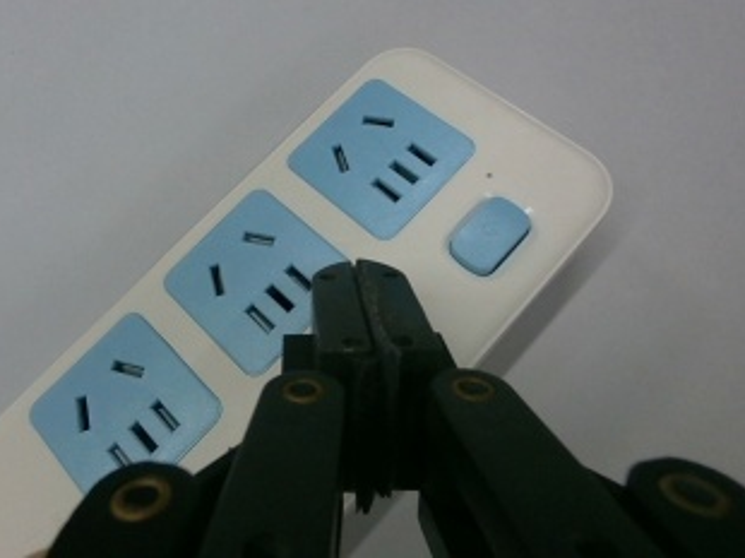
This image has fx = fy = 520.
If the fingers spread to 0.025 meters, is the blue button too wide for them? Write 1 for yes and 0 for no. 0
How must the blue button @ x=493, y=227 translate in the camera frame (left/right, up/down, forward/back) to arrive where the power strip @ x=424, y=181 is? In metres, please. left: 0.014, up: 0.012, forward: 0.007
